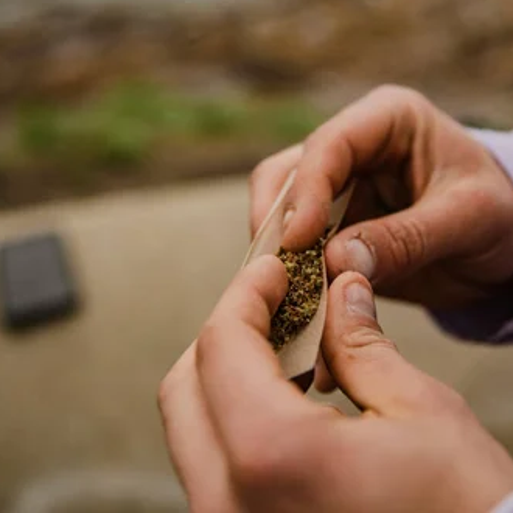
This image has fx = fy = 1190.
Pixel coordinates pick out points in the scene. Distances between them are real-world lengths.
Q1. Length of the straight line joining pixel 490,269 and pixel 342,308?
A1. 13.0 cm

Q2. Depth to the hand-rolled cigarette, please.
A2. 47.1 cm

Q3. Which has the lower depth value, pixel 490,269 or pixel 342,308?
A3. pixel 342,308

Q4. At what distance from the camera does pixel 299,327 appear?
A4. 44.8 cm

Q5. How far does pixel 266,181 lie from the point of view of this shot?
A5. 53.7 cm

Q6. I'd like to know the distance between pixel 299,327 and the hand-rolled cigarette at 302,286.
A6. 2.7 cm

